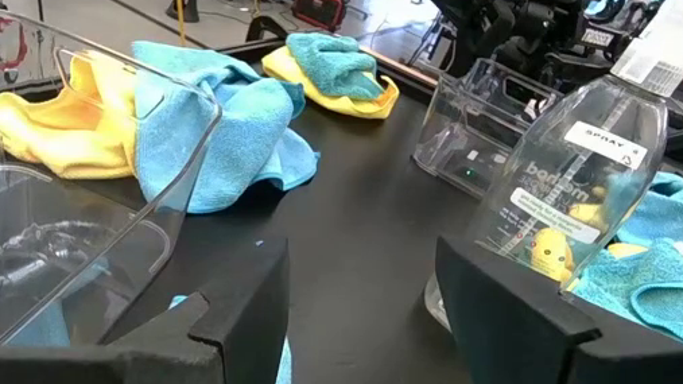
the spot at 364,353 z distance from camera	279 millimeters
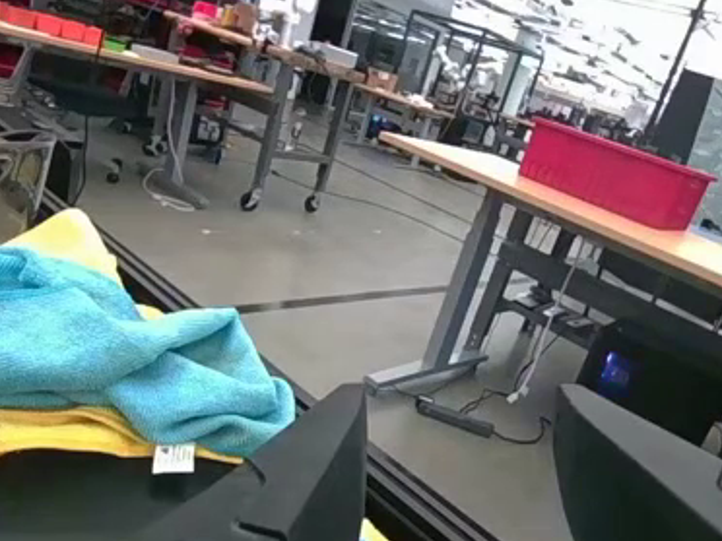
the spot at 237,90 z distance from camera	3991 millimeters
